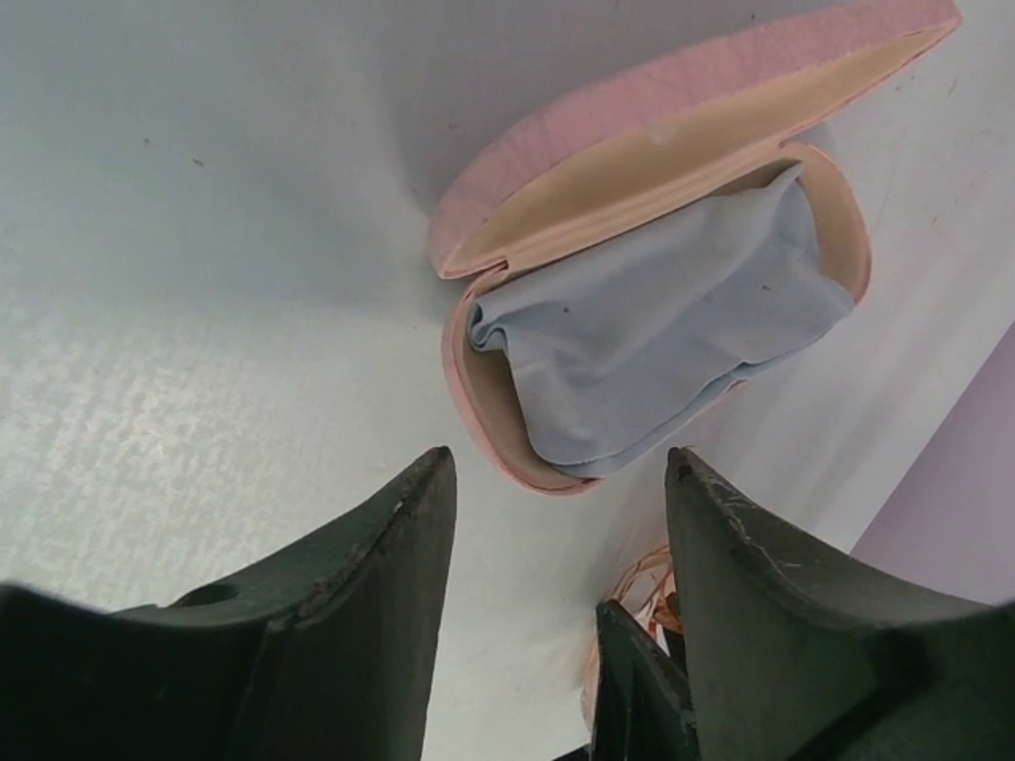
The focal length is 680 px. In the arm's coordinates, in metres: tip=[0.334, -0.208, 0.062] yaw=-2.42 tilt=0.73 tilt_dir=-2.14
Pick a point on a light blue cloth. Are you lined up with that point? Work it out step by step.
Light blue cloth: pixel (668, 313)
Spot straight below the gripper: (477, 395)
Gap right in the image ≈ 0.066 m
Gap up in the image ≈ -0.004 m
Image right, in the arm's axes = (cos(yaw), sin(yaw)) = (cos(-2.42), sin(-2.42)) = (-0.751, -0.661)
Image up, in the arm's axes = (-sin(yaw), cos(yaw)) = (0.661, -0.751)
Move = gap right · image right + gap up · image up = 0.066 · (-0.751, -0.661) + (-0.004) · (0.661, -0.751) = (-0.052, -0.041) m
Target = tip + move = (0.334, -0.208) + (-0.052, -0.041) = (0.282, -0.249) m
Length of the move = √((-0.052)² + (-0.041)²) = 0.066 m
Lined up (within 0.02 m)? 0.066 ≥ 0.02, so no
